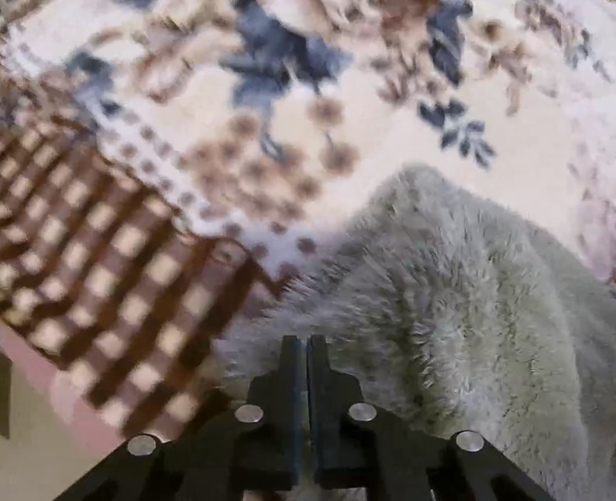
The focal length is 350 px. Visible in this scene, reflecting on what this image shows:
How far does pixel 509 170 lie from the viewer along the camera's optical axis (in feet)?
0.680

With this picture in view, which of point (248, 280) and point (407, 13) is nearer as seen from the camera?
point (248, 280)

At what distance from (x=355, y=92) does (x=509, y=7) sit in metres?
0.263

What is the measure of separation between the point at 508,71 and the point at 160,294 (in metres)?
0.315

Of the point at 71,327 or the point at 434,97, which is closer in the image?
the point at 71,327

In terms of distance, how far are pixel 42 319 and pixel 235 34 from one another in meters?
0.222

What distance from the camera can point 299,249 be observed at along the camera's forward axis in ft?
0.572

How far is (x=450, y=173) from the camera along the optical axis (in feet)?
0.653

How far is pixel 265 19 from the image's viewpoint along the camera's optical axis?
214 millimetres

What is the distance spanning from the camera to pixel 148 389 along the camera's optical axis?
0.144m

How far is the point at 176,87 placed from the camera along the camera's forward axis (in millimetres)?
193

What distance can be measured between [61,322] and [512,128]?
323mm

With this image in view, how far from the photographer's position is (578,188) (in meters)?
0.217

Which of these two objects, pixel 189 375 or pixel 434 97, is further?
pixel 434 97

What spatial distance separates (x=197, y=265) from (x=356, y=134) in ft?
0.387

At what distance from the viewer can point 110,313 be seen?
0.497ft

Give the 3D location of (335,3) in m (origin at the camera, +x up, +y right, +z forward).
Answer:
(0.198, 0.023, 0.225)

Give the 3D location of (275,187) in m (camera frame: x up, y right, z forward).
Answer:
(0.034, -0.017, 0.182)

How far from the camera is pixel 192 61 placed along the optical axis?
19.9 centimetres

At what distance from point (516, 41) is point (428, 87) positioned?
0.154m

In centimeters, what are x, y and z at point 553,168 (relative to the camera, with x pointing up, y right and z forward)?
(6.5, 19.5, 21.6)
